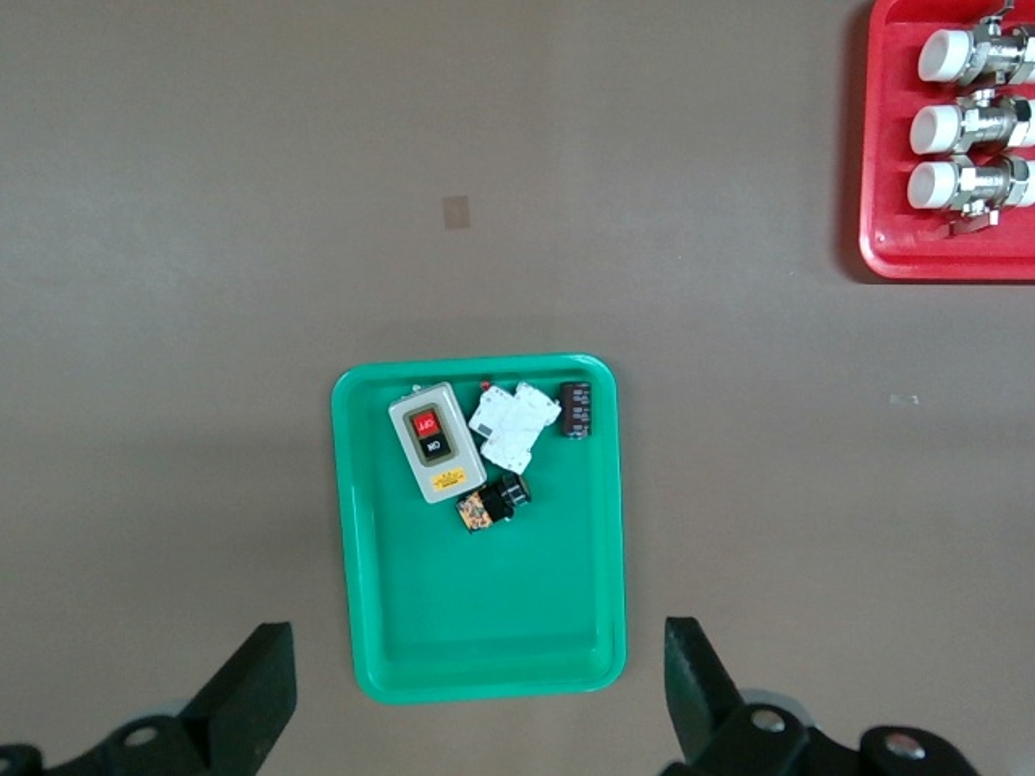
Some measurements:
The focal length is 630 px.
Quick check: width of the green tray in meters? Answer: 0.266 meters
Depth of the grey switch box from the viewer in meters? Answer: 0.557 meters
